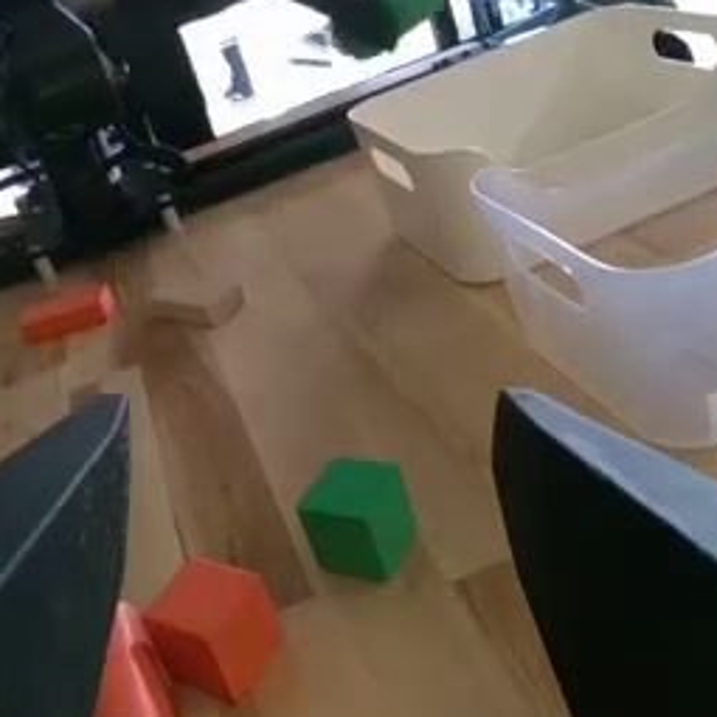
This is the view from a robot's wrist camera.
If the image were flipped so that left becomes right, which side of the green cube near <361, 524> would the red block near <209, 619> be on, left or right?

Right.

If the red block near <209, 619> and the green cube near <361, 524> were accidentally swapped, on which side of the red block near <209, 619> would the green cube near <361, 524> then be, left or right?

Left.

